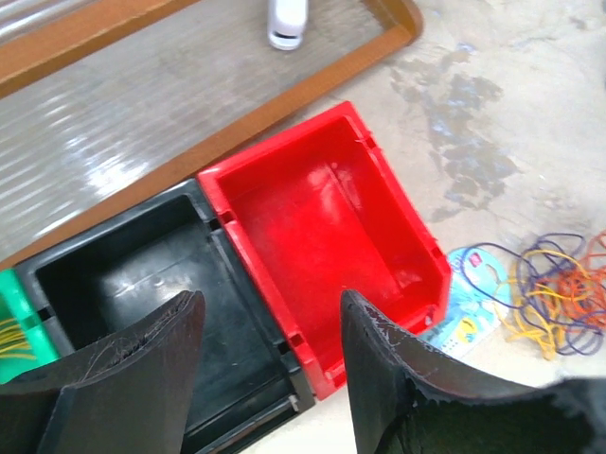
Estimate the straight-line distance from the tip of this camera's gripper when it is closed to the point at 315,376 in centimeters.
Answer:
13.8

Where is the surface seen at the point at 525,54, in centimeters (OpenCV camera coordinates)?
(24.5, -19.1, 45.5)

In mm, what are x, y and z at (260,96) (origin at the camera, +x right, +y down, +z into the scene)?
(-39, -120, 375)

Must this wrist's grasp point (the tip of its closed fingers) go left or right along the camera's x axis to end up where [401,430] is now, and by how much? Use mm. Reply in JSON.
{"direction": "right", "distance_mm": 29}

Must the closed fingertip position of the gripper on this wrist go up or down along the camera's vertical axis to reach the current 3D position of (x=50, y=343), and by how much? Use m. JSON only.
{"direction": "down", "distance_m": 0.042}

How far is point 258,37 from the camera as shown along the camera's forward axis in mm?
385

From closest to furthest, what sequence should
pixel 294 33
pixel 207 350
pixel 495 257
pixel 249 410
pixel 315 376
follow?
pixel 315 376 → pixel 249 410 → pixel 207 350 → pixel 294 33 → pixel 495 257

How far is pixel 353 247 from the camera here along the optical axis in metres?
0.353

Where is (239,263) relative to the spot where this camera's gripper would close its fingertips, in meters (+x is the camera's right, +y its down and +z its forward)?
(-0.029, -0.003, 0.109)

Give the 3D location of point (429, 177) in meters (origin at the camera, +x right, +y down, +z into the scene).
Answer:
(0.123, -0.048, 0.399)

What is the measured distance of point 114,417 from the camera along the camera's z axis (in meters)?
0.071

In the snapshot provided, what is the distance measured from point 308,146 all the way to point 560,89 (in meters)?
0.334

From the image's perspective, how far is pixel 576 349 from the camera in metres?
0.398

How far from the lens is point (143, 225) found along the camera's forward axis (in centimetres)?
27.0

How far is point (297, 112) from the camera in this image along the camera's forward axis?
36.4 cm

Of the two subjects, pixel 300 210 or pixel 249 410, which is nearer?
pixel 249 410

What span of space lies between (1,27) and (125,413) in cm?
39.0

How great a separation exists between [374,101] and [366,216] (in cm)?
13.0

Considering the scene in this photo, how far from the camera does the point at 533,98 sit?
17.54 inches

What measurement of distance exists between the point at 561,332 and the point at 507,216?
12.2 cm

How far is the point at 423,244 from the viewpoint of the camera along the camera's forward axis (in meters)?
0.281

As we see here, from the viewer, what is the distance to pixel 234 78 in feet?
1.222

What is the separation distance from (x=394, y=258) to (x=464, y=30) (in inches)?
11.00

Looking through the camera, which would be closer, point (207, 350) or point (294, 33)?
point (207, 350)

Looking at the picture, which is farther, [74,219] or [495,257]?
[495,257]

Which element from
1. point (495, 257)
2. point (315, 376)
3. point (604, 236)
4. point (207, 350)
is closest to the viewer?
point (315, 376)

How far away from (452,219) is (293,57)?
0.717 feet
